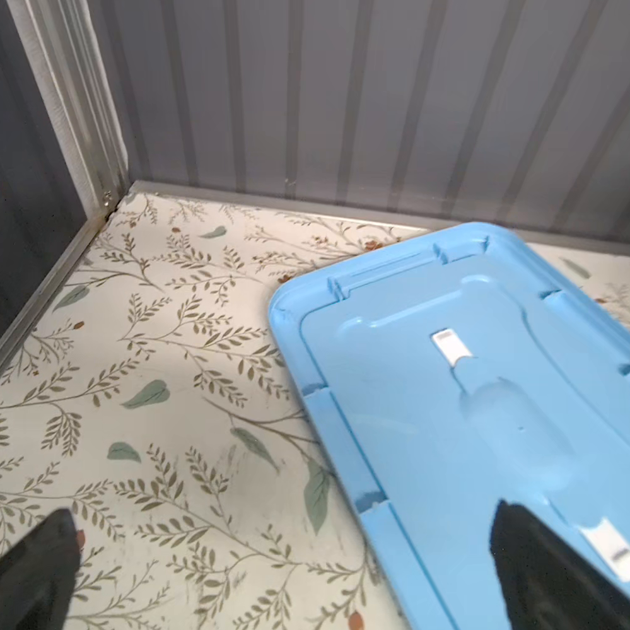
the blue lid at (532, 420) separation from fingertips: 0.251m.
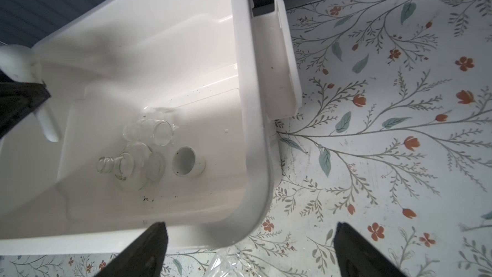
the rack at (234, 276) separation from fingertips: 0.215m.
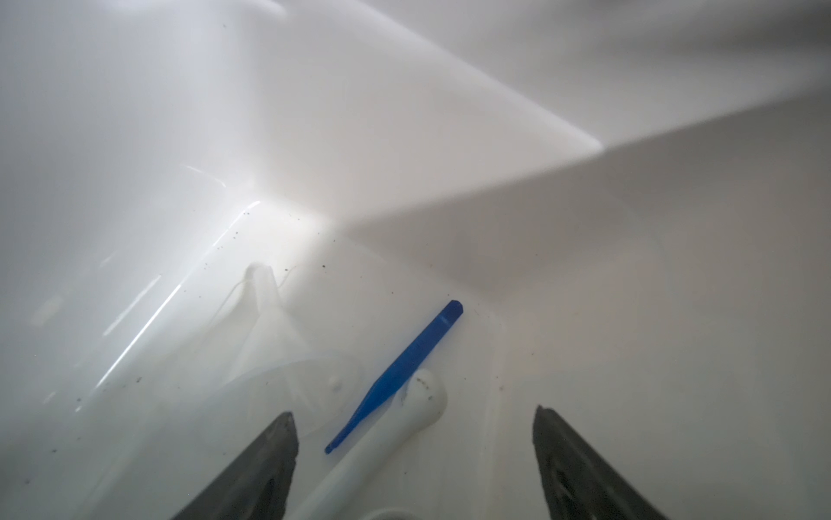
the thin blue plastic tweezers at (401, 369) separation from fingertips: 0.070m.
